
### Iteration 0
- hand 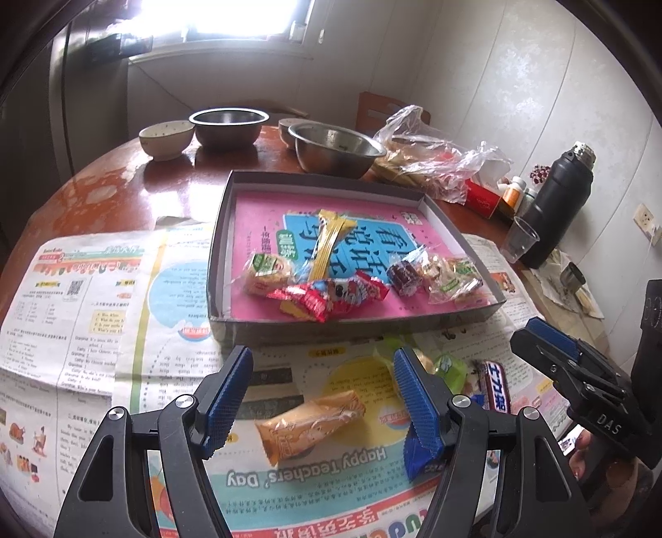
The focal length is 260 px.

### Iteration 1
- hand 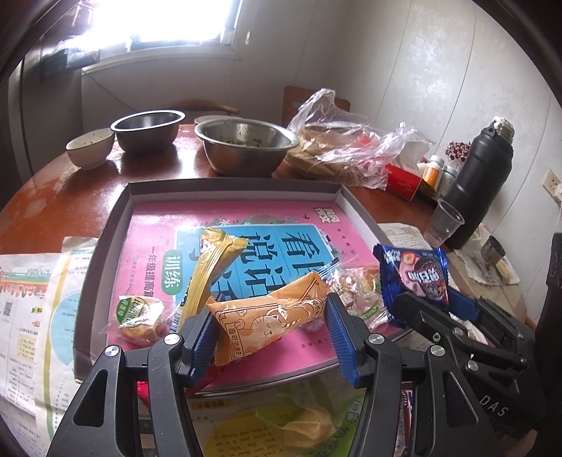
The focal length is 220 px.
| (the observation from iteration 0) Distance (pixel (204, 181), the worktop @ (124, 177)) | 16.6 centimetres |
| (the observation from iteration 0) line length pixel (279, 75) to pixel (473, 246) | 120.1 centimetres |
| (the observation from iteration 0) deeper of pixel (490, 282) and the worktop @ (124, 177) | the worktop @ (124, 177) |
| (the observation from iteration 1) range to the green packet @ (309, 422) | 9.9 centimetres |
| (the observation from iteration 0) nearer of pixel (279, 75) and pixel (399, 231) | pixel (399, 231) |
